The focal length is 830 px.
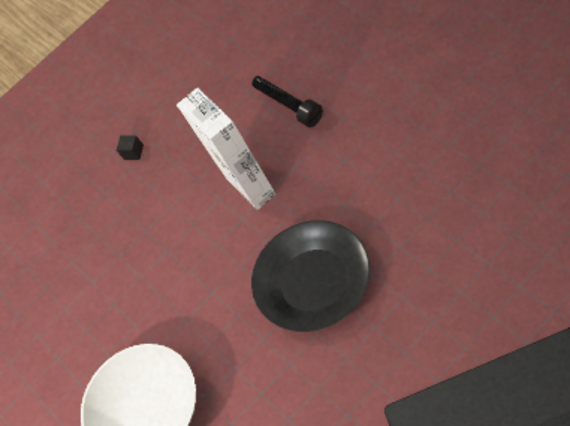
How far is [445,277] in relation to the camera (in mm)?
1074

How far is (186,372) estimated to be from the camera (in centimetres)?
108.1

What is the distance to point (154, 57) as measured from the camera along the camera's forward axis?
1.427m

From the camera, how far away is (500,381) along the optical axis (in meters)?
0.973

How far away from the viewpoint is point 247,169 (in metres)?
1.142

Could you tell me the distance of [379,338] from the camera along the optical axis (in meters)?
1.059

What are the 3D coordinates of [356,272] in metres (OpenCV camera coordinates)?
(0.096, 0.080, 1.102)

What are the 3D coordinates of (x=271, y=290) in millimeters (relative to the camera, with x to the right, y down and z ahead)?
(-18, 106, 1130)

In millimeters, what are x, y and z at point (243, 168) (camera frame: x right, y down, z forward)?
(-56, -60, 1134)

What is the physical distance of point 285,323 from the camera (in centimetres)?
108.8

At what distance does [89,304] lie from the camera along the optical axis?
121.9 cm

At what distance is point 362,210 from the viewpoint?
1.162 m
